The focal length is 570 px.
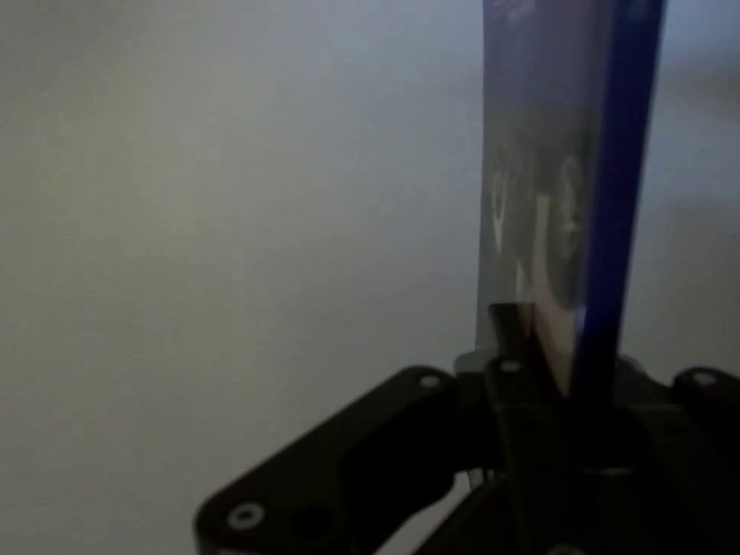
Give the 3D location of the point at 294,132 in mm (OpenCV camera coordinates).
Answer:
(-71, -138, 546)

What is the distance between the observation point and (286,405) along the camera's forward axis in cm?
59.6

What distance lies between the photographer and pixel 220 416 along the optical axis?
60.7 cm

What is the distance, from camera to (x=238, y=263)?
1.887ft

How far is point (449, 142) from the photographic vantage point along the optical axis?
52.8cm

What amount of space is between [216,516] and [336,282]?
48.4 cm

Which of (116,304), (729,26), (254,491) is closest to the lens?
(254,491)

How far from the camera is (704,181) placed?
509 mm

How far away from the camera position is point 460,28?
0.508 metres

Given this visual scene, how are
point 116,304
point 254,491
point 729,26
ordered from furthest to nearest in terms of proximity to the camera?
point 116,304, point 729,26, point 254,491

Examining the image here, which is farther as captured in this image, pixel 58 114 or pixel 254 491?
pixel 58 114

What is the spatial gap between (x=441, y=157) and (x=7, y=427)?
538mm

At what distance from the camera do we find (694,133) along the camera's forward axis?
502 millimetres

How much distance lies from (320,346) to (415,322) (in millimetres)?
100

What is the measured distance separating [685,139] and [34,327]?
0.669 metres

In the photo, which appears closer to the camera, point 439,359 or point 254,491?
point 254,491

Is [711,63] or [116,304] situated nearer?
[711,63]

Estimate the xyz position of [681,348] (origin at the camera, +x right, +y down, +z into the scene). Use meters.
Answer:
(0.312, 0.071, 0.540)

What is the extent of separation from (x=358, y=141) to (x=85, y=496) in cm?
48.3

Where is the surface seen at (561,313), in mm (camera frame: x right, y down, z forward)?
(40, 7, 114)

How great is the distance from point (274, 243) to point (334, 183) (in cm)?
8.4

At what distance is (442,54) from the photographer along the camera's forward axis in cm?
51.4

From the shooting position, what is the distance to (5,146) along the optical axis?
1.910 ft
